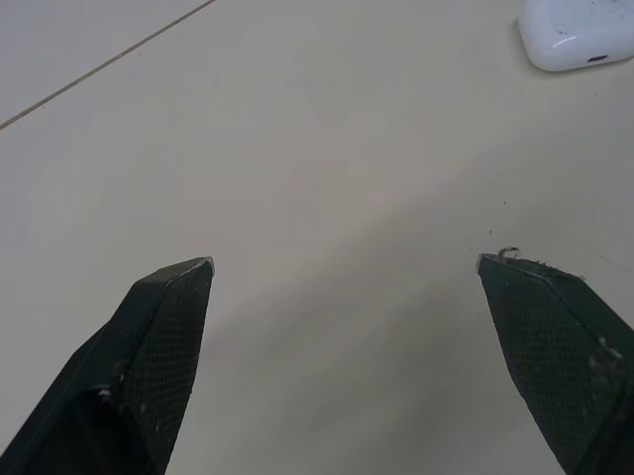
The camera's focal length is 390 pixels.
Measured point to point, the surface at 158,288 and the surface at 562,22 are 19 centimetres apart.
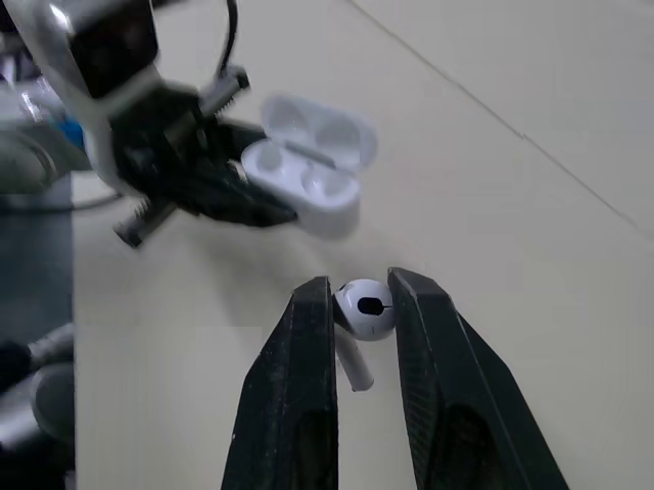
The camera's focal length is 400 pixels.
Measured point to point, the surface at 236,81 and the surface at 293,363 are 17 centimetres apart.
